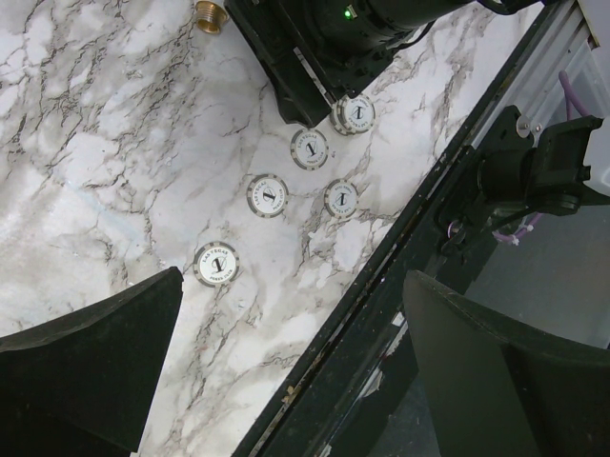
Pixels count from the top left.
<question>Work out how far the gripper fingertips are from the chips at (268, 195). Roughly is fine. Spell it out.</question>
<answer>Twenty centimetres</answer>
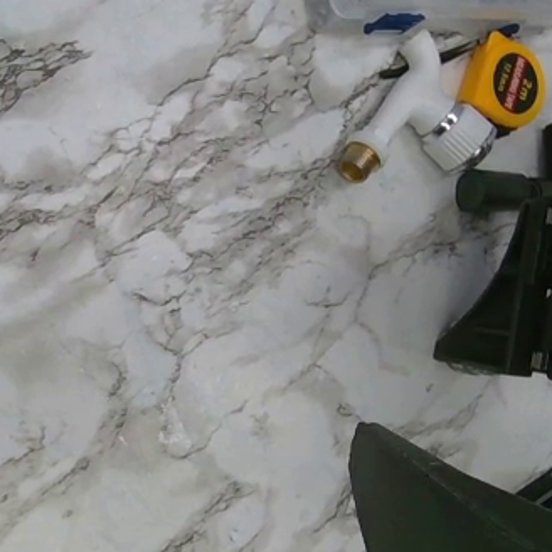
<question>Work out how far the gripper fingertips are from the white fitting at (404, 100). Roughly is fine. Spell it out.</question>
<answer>Thirty-four centimetres</answer>
